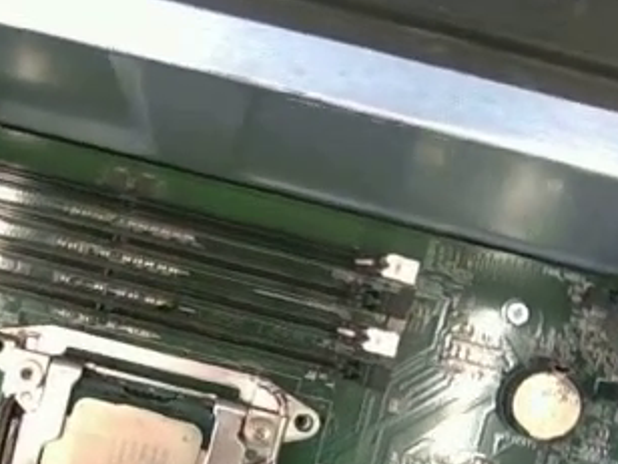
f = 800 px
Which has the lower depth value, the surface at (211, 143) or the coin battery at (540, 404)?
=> The surface at (211, 143).
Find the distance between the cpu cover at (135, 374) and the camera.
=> 0.225 m.
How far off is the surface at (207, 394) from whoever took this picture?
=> 0.227 m.
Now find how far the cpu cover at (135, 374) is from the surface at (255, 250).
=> 0.050 m.
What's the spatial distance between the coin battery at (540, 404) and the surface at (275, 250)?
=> 0.088 m.
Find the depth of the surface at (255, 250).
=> 0.234 m.
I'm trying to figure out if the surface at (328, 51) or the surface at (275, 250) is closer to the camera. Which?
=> The surface at (328, 51).
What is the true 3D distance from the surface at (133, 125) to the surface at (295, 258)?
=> 0.065 m.
